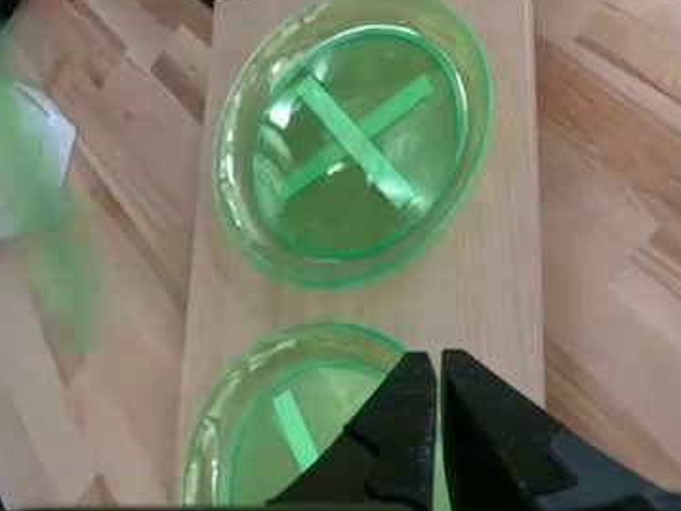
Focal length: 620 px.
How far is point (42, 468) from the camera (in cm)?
44.9
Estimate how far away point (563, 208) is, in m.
0.306
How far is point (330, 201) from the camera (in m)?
0.316
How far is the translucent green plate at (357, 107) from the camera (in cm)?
30.9
